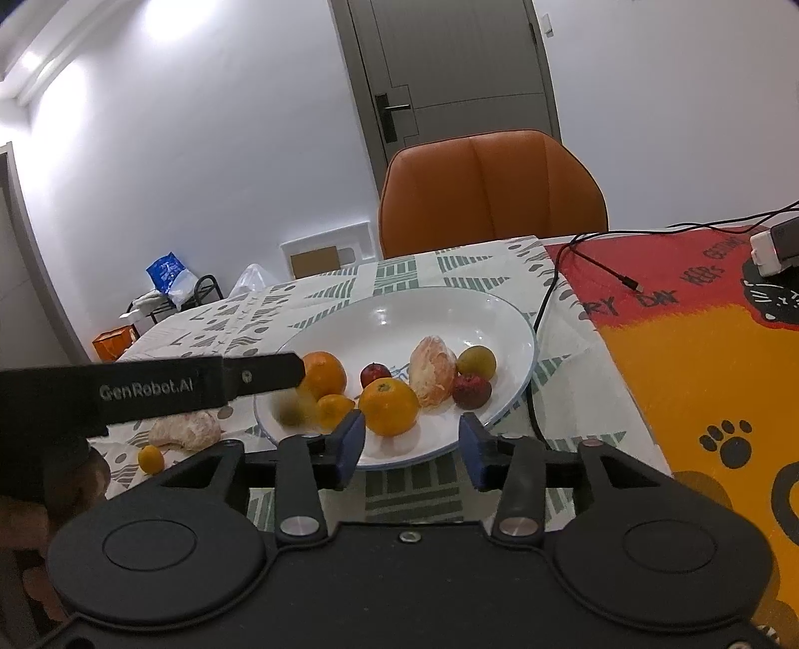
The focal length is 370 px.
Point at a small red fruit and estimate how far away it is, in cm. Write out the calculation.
Position in the image: (470, 391)
Edge pixels: (452, 391), (491, 391)
Span in the image = 491 − 452 = 39 px
Physical span ≈ 2.5 cm
Depth = focal length × physical span ÷ span in the image = 370 × 2.5 ÷ 39 = 23.7 cm
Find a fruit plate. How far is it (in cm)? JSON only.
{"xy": [381, 327], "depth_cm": 33.7}
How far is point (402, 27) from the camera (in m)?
1.243
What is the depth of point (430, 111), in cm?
144.0
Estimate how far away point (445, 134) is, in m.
1.492
